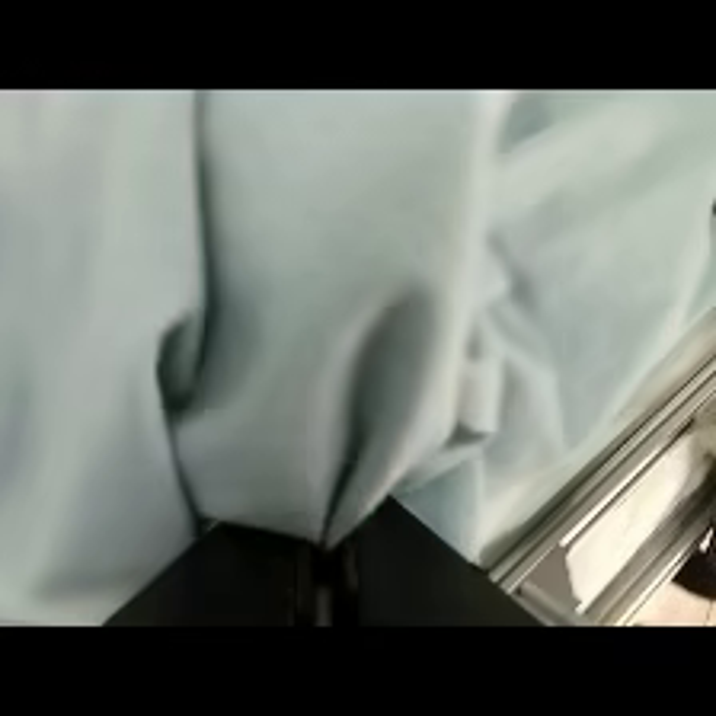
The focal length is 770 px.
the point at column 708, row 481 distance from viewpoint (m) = 0.55
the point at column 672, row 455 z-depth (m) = 0.49
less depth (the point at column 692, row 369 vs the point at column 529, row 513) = point at column 529, row 513
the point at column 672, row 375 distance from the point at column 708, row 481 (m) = 0.14
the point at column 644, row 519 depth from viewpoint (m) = 0.49
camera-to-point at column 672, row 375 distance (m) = 0.46
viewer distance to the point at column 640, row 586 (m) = 0.53
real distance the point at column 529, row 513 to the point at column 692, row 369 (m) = 0.16
